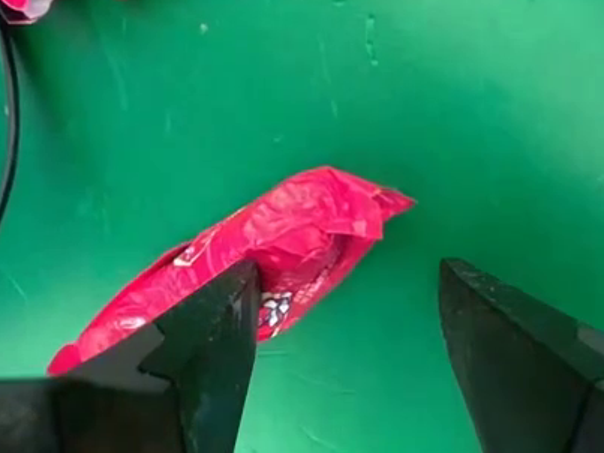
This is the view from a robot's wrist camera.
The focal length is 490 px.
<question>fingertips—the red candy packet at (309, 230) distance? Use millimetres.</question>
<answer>It's 18 mm.</answer>
